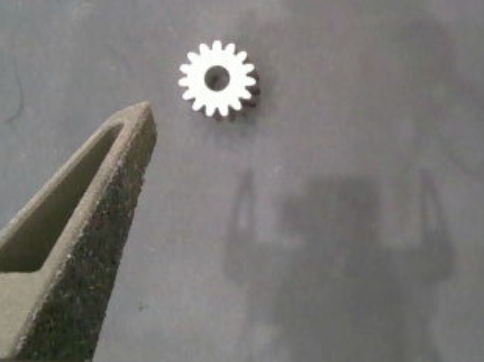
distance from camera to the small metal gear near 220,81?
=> Approximately 29.3 centimetres.
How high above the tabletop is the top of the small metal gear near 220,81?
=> Approximately 2.6 centimetres.
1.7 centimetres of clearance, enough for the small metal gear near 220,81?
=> Nope.
